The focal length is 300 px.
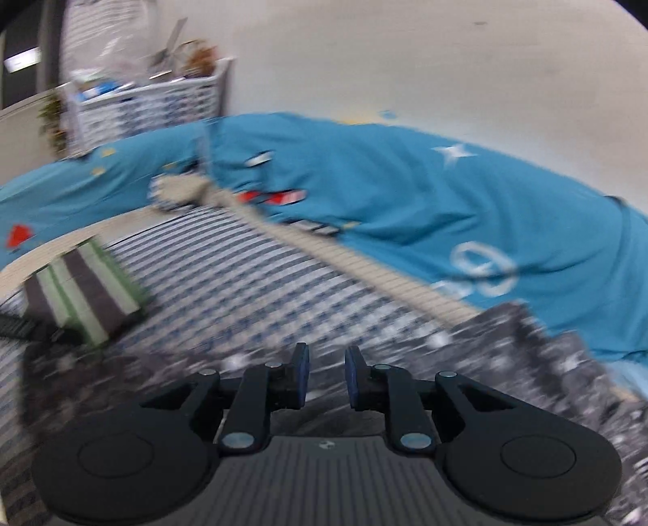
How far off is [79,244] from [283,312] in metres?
0.310

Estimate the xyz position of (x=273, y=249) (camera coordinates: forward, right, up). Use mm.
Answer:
(401, -72, 43)

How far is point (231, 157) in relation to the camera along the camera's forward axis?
0.524 metres

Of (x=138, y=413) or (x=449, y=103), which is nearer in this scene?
(x=138, y=413)

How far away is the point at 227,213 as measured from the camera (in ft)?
1.626

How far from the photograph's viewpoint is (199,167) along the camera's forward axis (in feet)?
1.798

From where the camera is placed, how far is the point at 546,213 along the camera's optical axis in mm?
230

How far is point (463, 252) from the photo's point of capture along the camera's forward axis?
29.3 cm

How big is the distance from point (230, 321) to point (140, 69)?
0.621 m

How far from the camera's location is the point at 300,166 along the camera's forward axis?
424 mm

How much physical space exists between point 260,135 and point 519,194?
1.353 feet

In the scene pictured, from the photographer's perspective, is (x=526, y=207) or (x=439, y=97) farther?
(x=439, y=97)

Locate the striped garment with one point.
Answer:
[84, 299]

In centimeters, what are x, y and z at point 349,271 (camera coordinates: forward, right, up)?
(35.4, 2.7, 1.2)

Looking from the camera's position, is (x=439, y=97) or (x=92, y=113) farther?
(x=92, y=113)

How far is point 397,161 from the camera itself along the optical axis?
1.064 feet

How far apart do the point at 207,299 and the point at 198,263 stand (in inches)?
3.10

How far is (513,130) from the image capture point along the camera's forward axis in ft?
0.931
